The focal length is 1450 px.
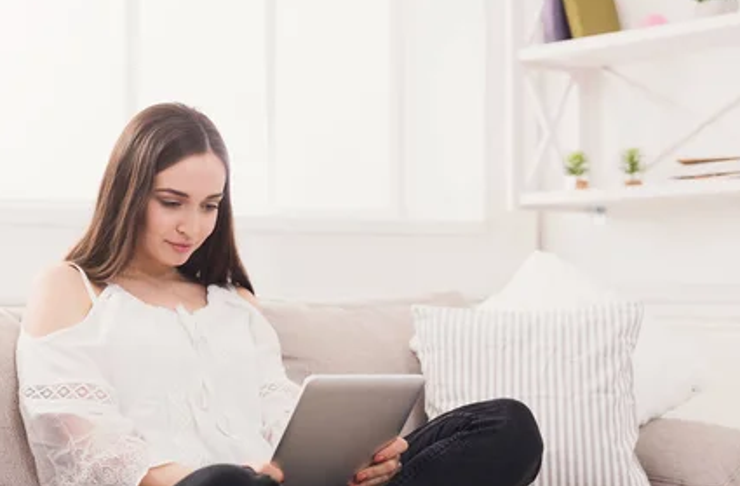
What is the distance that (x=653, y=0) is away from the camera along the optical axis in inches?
156

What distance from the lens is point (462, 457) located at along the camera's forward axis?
219 cm

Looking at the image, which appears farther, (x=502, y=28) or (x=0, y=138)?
(x=502, y=28)

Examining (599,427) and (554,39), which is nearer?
(599,427)

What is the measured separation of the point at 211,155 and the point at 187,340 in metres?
0.32

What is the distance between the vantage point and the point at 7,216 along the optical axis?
3032 millimetres

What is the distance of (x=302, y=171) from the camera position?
3977mm

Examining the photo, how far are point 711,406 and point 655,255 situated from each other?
0.44m

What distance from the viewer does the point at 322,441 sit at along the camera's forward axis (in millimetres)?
2082

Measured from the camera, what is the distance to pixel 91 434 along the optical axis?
2117 mm

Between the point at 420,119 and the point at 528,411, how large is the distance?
2012mm

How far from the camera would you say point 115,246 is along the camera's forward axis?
2.39 metres

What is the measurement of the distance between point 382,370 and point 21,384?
0.90 metres

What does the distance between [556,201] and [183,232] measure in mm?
1638

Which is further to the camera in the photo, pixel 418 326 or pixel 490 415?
pixel 418 326

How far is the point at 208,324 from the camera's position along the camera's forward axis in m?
2.47

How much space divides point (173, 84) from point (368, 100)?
2.15 feet

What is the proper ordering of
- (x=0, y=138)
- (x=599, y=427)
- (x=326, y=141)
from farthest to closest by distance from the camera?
(x=326, y=141), (x=0, y=138), (x=599, y=427)

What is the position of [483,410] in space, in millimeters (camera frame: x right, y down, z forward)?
(176, 260, 2262)

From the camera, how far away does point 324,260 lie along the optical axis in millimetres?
3680

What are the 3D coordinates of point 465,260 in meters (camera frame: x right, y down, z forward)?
(0.26, 0.05, 4.00)

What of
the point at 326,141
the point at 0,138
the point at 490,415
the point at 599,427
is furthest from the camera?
the point at 326,141

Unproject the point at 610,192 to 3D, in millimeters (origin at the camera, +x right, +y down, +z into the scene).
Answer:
(610, -128, 3709)
